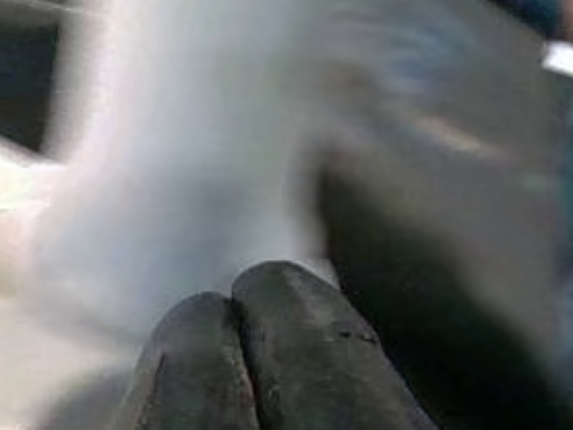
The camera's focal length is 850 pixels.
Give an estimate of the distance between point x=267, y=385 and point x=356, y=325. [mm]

Approx. 14 mm

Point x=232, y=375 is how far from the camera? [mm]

Approx. 65 mm

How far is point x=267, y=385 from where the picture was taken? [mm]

Approx. 64 mm

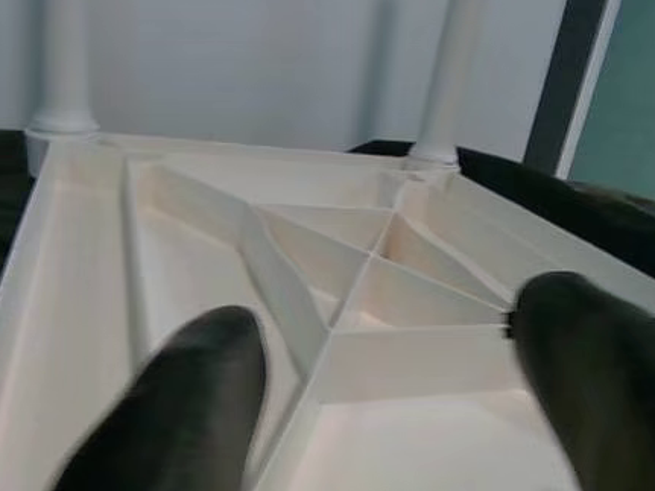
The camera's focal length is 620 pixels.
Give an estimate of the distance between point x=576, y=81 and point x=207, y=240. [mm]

Approx. 698 mm

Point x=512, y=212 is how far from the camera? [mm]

Approx. 492 mm

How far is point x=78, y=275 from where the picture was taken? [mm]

Approx. 314 mm

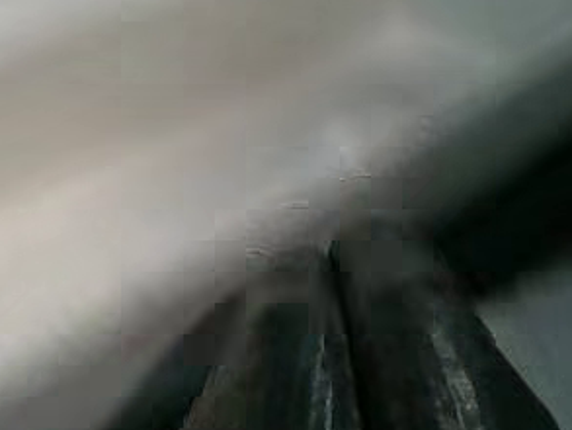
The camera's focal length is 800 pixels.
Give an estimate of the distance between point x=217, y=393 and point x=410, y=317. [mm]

Approx. 18 mm

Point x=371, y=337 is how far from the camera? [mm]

Approx. 72 mm

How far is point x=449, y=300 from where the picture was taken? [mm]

Approx. 75 mm

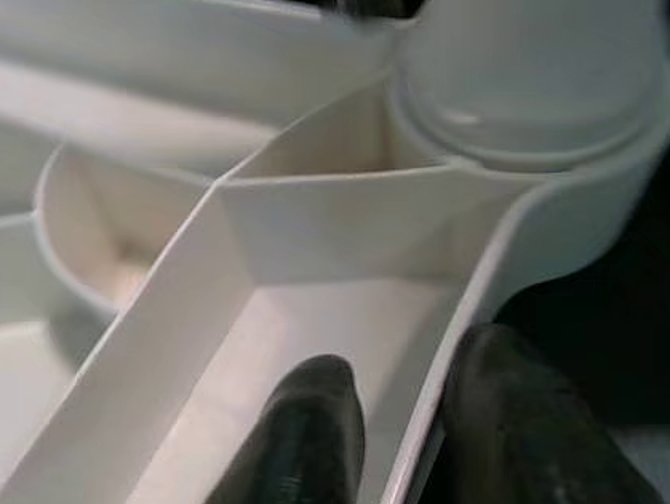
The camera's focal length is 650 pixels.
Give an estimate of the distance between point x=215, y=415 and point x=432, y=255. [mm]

Approx. 62 mm

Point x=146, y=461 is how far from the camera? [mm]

Approx. 144 mm

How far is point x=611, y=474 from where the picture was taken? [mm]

Approx. 62 mm

